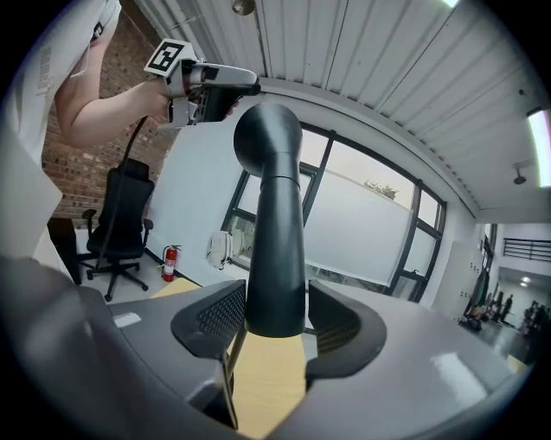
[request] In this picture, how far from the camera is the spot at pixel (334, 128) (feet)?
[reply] 4.8
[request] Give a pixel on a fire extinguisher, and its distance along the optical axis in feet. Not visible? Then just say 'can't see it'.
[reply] (169, 263), 4.1 feet
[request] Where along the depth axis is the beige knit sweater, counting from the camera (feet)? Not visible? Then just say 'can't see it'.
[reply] can't see it
